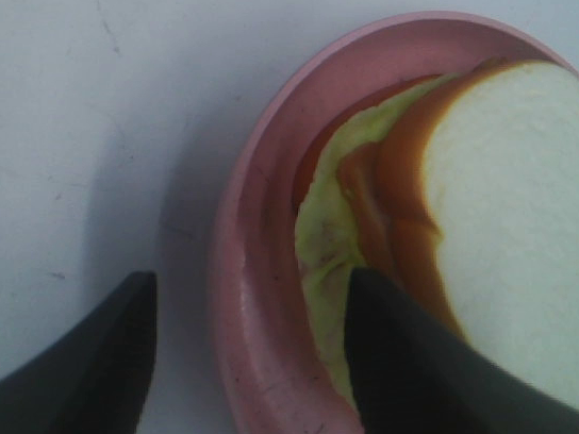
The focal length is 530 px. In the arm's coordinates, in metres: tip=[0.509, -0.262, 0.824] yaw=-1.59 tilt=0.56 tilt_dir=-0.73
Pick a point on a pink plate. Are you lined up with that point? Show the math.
Pink plate: pixel (284, 401)
Going straight down, the gripper lands at: (168, 269)
Error right in the image: about 0.041 m
Error up in the image: about -0.047 m
Image right, in the arm's axes = (cos(yaw), sin(yaw)) = (cos(-1.59), sin(-1.59)) = (-0.019, -1.000)
Image up, in the arm's axes = (-sin(yaw), cos(yaw)) = (1.000, -0.019)
Move = error right * image right + error up * image up = 0.041 * (-0.019, -1.000) + (-0.047) * (1.000, -0.019) = (-0.048, -0.040) m
New position = tip + move = (0.509, -0.262) + (-0.048, -0.040) = (0.461, -0.302) m
Length of the move = sqrt((-0.048)^2 + (-0.040)^2) = 0.062 m
Lined up (within 0.02 m)? 0.062 >= 0.02, so no
